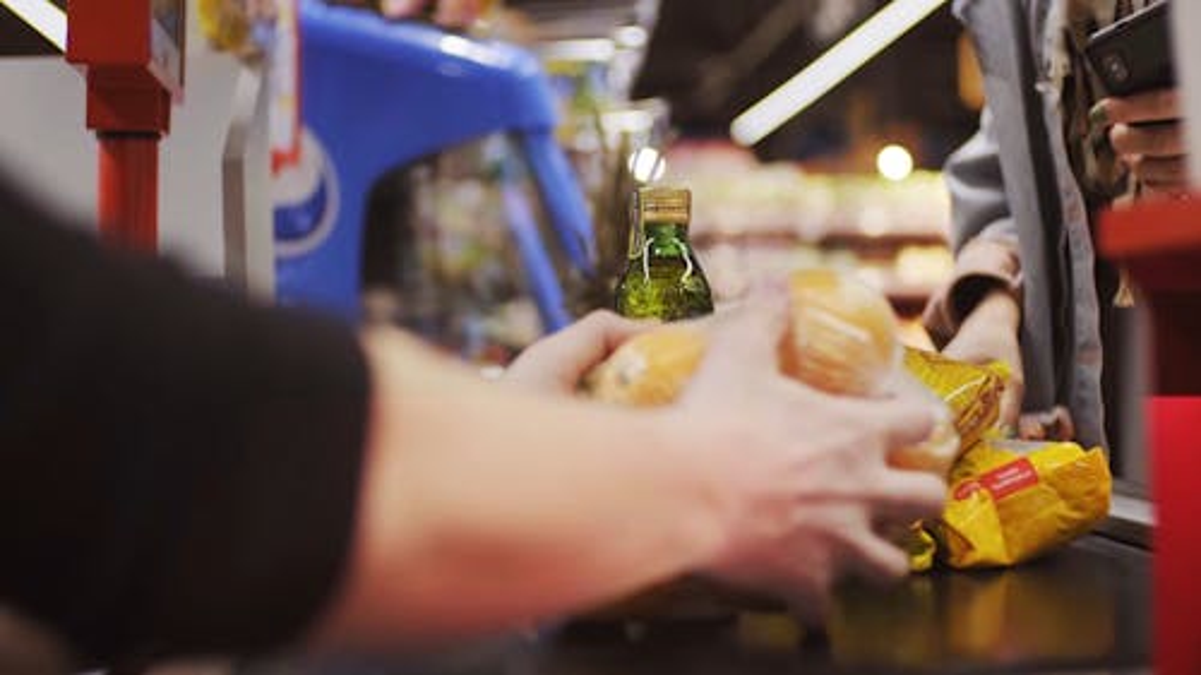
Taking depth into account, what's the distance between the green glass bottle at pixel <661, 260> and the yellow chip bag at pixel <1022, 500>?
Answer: 35.4 centimetres
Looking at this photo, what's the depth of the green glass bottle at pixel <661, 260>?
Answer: 177.5 centimetres
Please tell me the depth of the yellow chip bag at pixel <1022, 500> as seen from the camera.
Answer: 175.4 centimetres
